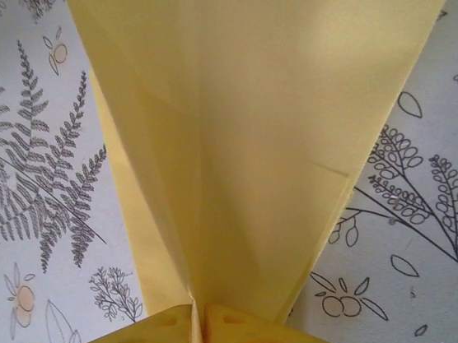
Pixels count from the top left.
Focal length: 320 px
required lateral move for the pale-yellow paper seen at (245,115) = Right.
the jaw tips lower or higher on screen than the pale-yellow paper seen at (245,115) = Lower.
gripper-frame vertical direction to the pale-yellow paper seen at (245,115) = Up.
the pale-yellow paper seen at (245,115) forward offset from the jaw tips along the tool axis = 20 millimeters.
